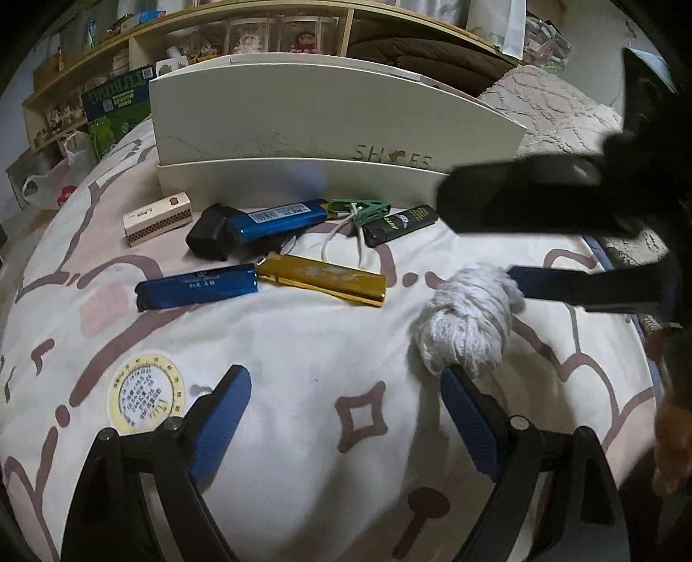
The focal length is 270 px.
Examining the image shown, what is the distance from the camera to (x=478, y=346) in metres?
0.11

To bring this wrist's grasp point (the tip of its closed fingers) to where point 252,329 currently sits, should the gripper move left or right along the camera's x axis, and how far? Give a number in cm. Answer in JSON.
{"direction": "left", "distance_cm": 4.6}

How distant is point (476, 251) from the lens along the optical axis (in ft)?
0.66

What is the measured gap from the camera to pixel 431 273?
0.572 feet

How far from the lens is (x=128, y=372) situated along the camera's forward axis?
0.10 meters

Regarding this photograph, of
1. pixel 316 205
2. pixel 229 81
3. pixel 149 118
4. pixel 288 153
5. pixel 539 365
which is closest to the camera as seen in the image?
pixel 229 81

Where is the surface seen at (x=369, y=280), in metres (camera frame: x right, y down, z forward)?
(0.015, -0.009, 0.153)

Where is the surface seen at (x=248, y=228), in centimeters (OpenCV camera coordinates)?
(-5.7, -4.1, 15.0)

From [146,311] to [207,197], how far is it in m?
0.10

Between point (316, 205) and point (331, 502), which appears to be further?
point (316, 205)

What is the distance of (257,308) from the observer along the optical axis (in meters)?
0.14

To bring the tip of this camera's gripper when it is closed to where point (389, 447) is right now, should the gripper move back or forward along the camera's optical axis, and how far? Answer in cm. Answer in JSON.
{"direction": "back", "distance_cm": 2.6}

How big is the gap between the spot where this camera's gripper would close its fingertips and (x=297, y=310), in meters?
0.04

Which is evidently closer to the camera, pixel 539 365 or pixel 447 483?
pixel 447 483

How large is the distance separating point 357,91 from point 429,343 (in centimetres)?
16.1

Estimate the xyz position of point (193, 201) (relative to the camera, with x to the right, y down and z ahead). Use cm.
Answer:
(-12.1, -7.6, 17.9)

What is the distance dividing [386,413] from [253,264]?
0.373ft

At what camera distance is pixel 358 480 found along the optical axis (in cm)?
9.4

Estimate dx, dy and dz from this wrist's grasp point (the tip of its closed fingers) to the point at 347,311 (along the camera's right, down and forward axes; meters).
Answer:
(0.002, -0.026, 0.015)

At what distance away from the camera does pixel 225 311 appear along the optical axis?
13.5 cm

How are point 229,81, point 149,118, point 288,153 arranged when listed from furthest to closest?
point 149,118 > point 288,153 > point 229,81

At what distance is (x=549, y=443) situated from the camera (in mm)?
55

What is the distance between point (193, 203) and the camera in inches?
7.10

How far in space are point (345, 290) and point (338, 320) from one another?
0.060 ft

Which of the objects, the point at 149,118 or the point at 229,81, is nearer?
the point at 229,81

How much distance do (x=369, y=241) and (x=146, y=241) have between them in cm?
16.8

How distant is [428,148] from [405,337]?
148mm
